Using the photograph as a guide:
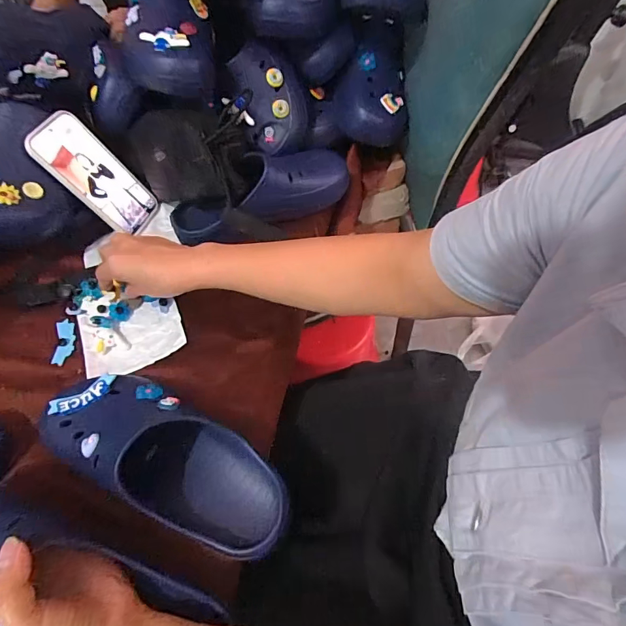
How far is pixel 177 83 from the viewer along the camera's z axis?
52.4 cm

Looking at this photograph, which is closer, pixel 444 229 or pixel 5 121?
pixel 444 229

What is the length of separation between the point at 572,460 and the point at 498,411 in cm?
5.4

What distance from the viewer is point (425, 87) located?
59.5cm

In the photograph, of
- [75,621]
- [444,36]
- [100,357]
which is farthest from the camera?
[444,36]

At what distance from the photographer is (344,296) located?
43.4cm

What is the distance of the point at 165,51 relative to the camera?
502 mm

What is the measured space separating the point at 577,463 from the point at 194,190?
514 mm

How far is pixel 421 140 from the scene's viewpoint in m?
0.641

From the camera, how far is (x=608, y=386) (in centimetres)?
20.5

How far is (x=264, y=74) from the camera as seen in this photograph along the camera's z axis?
0.590 m

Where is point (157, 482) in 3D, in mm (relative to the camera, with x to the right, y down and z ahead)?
(-149, 162, 393)

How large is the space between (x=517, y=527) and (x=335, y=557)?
0.838ft

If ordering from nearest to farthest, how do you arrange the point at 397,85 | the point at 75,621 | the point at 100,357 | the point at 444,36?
the point at 75,621 → the point at 100,357 → the point at 444,36 → the point at 397,85

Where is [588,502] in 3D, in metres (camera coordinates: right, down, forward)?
(0.140, 0.097, 0.209)

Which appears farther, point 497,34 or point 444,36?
point 444,36

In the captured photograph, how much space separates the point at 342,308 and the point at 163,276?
198 mm

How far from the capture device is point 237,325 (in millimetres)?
504

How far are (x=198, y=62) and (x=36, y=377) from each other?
43.0 centimetres

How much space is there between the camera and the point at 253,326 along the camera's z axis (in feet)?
1.652

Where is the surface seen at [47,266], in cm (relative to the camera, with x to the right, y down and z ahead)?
(-36.1, -6.3, 56.0)

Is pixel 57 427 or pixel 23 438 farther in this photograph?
pixel 23 438

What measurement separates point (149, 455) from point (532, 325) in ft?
1.175
